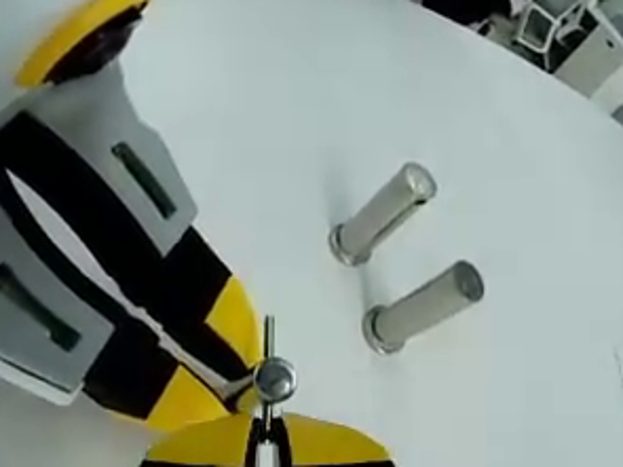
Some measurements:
(1) How far into the scene is the spot at pixel (250, 11), counting from the camera?
Solution: About 32.4 centimetres.
(2) Along the viewing direction, how far away is the spot at pixel (62, 324)?
Solution: About 9.4 centimetres.
(3) Estimate how far from the lens the spot at pixel (153, 195) is.
Solution: About 12.3 centimetres.
(4) dist the metal pin at (275, 381) to the spot at pixel (442, 153)?
Solution: About 26.4 centimetres.
(5) I'd like the distance from the camera to the metal pin at (275, 381).
Solution: About 12.6 centimetres.
(6) Find the distance between the spot at pixel (91, 326) and the camera.
Solution: About 9.9 centimetres.
(7) 10 centimetres: is the spot at pixel (389, 400) farther than that from the camera? Answer yes or no.
Solution: Yes.
